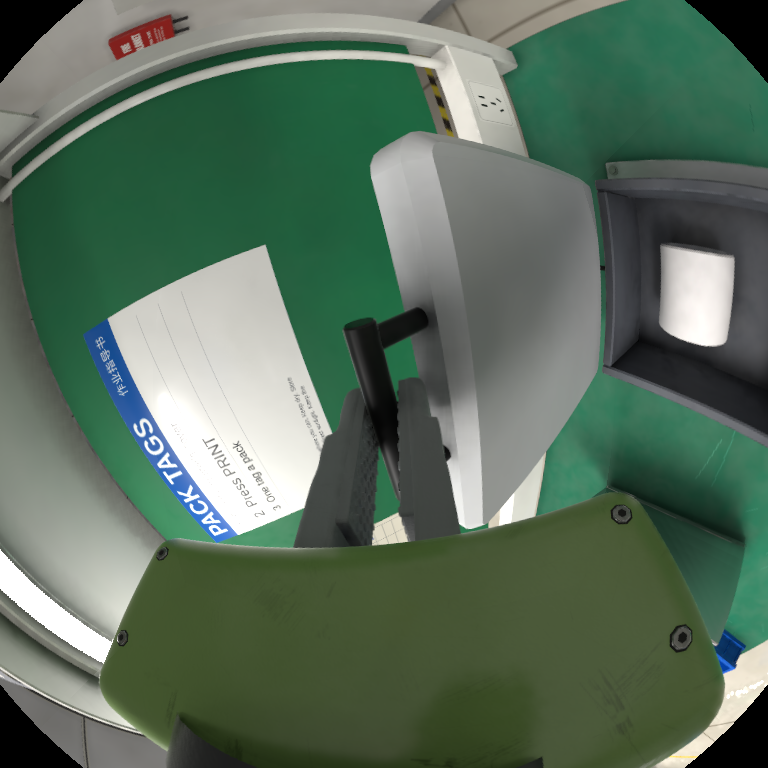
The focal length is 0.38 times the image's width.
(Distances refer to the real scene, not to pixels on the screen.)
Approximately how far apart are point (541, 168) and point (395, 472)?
190mm

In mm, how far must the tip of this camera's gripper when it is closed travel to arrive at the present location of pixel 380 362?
47

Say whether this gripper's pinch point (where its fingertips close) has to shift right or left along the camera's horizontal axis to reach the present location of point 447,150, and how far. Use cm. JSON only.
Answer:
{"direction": "right", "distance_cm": 2.1}

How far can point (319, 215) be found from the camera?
0.808ft

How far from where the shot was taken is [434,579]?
0.037m

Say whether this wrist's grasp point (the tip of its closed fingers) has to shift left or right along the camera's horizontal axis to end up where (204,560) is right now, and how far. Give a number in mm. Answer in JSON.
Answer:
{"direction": "left", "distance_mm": 40}

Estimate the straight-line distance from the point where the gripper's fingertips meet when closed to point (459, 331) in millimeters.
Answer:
50

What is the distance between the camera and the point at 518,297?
0.418 ft

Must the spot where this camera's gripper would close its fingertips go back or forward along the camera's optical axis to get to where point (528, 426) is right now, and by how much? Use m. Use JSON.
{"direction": "forward", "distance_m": 0.021}

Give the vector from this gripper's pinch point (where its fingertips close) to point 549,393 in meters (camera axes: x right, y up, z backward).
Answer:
(0.111, -0.005, -0.034)

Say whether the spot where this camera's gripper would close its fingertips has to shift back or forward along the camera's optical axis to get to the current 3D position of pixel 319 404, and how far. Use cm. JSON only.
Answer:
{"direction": "forward", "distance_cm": 16.5}

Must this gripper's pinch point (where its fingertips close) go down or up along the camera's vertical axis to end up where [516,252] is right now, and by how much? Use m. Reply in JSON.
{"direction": "up", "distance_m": 0.063}

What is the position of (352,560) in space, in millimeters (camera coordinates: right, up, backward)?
(-5, -30, -43)

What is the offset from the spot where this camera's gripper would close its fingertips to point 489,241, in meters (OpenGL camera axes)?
(0.041, 0.060, 0.041)

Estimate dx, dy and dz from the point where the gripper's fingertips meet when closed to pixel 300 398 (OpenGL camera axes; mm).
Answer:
(-90, -14, -154)

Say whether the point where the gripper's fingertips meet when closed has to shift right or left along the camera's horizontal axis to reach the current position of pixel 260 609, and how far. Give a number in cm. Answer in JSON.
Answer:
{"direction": "left", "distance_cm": 2.3}

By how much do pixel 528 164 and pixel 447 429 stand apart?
15.1 centimetres

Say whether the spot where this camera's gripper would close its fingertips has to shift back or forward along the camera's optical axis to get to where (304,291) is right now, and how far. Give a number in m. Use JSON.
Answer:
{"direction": "forward", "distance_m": 0.120}

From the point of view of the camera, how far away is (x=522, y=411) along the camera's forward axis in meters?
0.156

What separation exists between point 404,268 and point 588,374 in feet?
0.814
